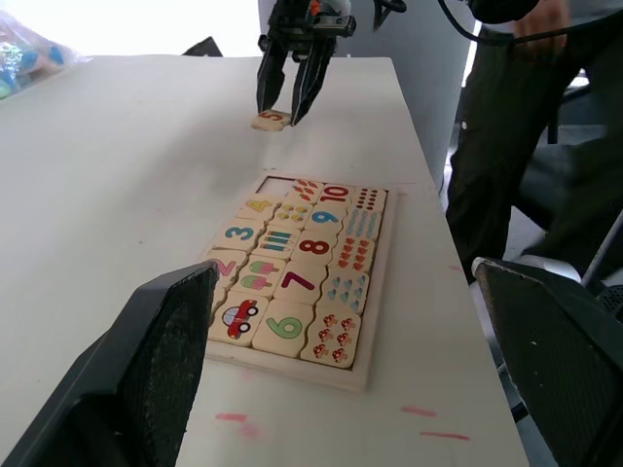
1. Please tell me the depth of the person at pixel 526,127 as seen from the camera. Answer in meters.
Around 0.768 meters.
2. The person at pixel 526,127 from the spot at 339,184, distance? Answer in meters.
Around 0.607 meters.
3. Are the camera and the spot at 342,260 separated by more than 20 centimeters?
Yes.
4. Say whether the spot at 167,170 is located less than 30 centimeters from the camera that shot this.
No.
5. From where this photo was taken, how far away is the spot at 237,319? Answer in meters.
Around 0.223 meters.
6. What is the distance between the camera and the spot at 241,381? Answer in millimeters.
Around 196 millimeters.
